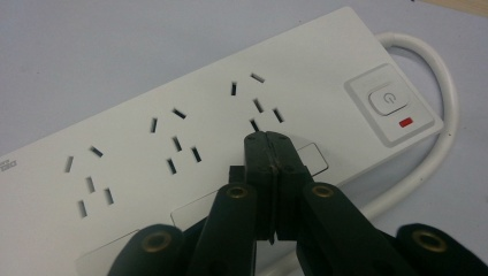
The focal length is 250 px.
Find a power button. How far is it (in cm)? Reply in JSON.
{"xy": [388, 99], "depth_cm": 12.0}
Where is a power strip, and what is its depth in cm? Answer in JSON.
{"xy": [126, 173], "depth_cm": 11.7}
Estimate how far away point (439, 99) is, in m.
0.147
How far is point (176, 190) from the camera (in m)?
0.113
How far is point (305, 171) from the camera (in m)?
0.076
